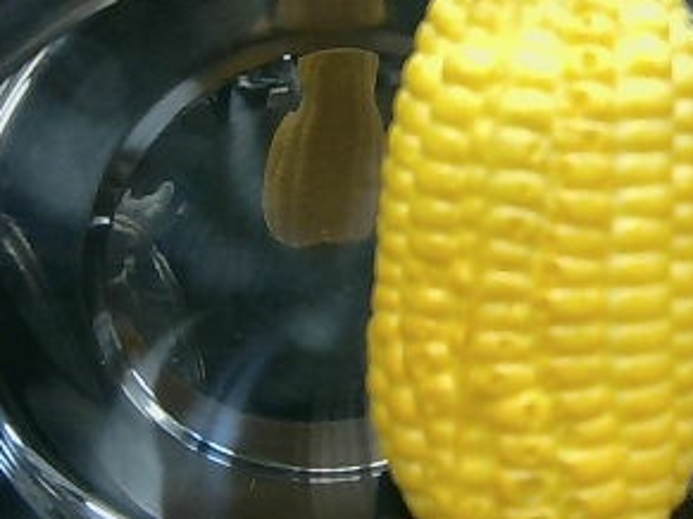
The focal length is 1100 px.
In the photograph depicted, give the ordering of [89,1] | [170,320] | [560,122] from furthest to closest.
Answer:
[170,320]
[89,1]
[560,122]

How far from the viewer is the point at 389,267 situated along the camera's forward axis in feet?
0.435

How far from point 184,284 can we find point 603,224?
19.8cm

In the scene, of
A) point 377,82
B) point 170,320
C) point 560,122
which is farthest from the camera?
point 170,320

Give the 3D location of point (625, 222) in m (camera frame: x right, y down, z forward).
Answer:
(0.032, -0.004, 0.123)

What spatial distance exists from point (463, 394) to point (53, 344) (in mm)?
193

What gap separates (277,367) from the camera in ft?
1.044

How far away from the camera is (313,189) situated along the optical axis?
0.972ft

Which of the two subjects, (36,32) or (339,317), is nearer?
(36,32)

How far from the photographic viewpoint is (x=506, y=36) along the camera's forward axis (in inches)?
4.90

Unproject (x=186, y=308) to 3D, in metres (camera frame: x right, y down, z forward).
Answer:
(-0.043, 0.013, 0.308)

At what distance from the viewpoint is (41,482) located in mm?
294

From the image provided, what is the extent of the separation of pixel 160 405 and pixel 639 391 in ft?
0.684

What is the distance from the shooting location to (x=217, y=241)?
30.2 cm

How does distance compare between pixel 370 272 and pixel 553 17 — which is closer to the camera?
pixel 553 17

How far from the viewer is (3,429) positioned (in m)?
0.289

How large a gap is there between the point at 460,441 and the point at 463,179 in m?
0.030

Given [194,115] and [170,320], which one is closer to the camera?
[194,115]

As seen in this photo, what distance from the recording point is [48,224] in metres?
0.287

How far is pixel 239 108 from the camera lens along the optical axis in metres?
0.283

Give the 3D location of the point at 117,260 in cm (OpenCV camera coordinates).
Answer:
(-6.0, 0.0, 29.9)

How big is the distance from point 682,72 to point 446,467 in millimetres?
54
